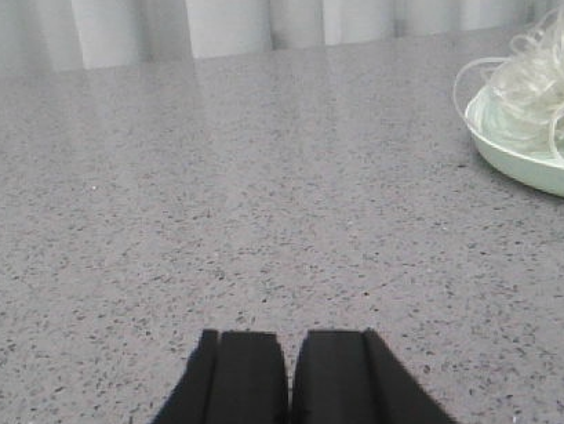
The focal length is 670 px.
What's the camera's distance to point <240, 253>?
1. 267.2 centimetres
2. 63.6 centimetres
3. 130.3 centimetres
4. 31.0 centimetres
4
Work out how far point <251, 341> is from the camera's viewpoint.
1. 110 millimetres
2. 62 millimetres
1
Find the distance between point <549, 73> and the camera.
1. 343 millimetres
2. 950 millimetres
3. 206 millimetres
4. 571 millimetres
1
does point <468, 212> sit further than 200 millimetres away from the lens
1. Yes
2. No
1
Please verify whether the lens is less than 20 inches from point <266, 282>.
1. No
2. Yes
2
